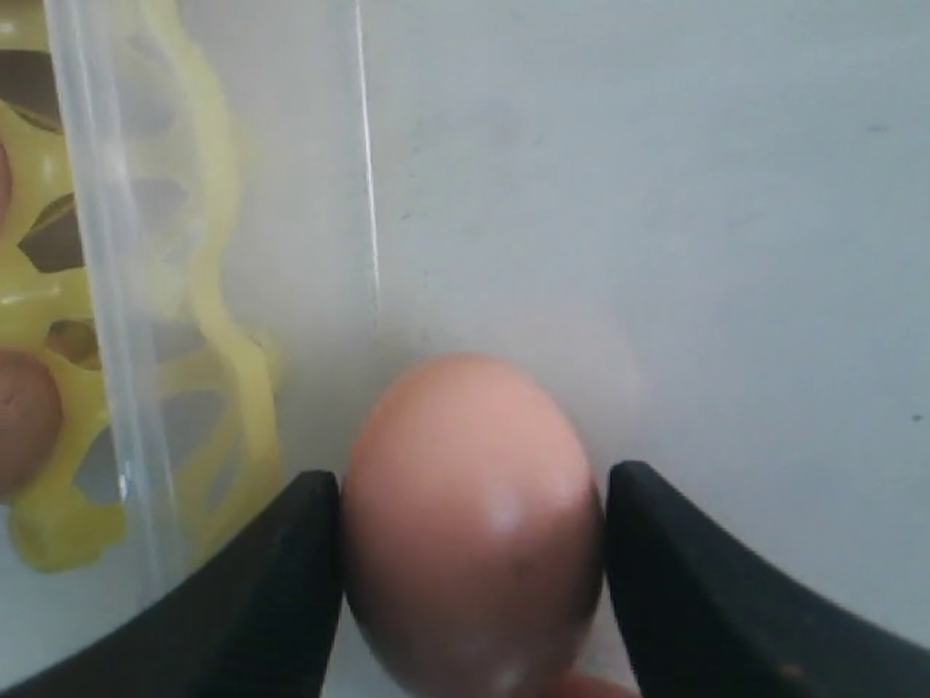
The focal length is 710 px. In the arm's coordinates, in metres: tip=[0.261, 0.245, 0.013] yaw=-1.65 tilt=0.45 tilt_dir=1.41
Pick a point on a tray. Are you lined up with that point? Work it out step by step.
Tray: pixel (239, 393)
Spot straight below the gripper: (472, 520)
Offset right in the image ≈ -0.046 m
Offset up in the image ≈ 0.014 m
Image right, in the arm's axes = (cos(yaw), sin(yaw)) = (cos(-1.65), sin(-1.65)) = (-0.079, -0.997)
Image up, in the arm's axes = (-sin(yaw), cos(yaw)) = (0.997, -0.079)
Move = offset right × image right + offset up × image up = -0.046 × (-0.079, -0.997) + 0.014 × (0.997, -0.079) = (0.018, 0.045) m
New position = tip + move = (0.261, 0.245) + (0.018, 0.045) = (0.279, 0.290) m
Distance to move = √(0.018² + 0.045²) = 0.048 m
Lined up (within 0.02 m)? 0.048 ≥ 0.02, so no
